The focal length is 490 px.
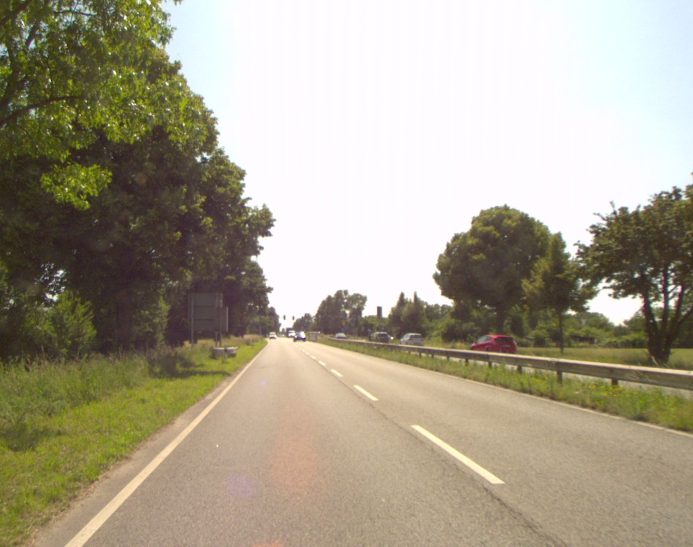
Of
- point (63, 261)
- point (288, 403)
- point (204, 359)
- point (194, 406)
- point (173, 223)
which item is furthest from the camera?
point (204, 359)

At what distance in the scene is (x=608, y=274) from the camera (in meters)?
28.8

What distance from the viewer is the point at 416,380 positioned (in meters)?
16.1

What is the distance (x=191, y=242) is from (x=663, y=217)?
22591 millimetres

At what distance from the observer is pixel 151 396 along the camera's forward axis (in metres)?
11.8

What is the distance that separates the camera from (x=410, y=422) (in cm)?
883

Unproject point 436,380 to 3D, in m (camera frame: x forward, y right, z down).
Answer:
(16.01, 2.74, 3.45)

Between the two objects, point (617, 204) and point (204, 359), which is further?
point (617, 204)

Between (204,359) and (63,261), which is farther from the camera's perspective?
(204,359)

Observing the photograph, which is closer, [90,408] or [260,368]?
[90,408]

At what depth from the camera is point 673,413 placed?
28.0 feet

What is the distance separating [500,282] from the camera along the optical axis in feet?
168

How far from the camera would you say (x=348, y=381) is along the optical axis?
51.5 feet

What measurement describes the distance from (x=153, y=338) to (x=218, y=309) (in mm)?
21230

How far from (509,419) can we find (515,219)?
47.0 metres

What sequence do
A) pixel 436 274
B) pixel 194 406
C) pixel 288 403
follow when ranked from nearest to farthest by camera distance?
pixel 194 406
pixel 288 403
pixel 436 274

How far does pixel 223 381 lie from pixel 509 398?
28.2 ft

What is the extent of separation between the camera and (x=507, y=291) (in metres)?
50.3

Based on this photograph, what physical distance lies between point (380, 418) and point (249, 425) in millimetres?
2463

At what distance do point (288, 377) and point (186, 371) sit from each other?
461 centimetres

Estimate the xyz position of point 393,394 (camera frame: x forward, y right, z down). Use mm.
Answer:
(12678, 1118, 3123)

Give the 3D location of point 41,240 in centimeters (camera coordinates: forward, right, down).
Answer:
(1592, -1054, -119)

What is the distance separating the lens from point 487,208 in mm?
57270
